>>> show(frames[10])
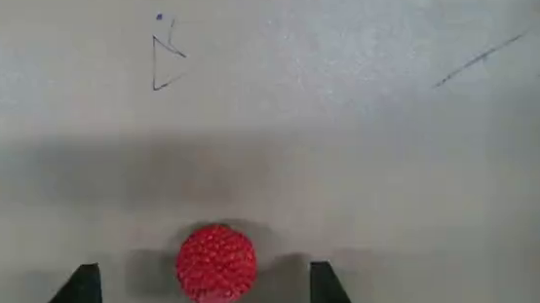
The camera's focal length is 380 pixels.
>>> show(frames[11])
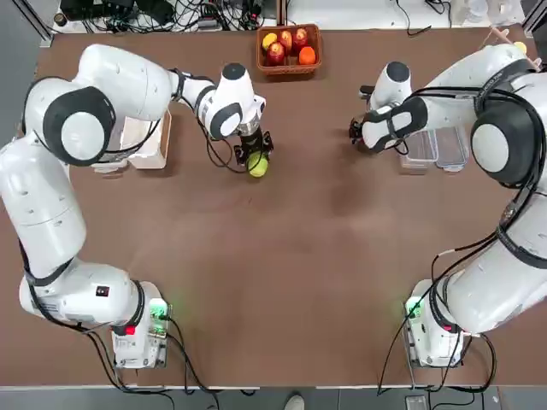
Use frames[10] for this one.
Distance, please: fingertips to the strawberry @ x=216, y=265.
Approx. 1.6 centimetres.
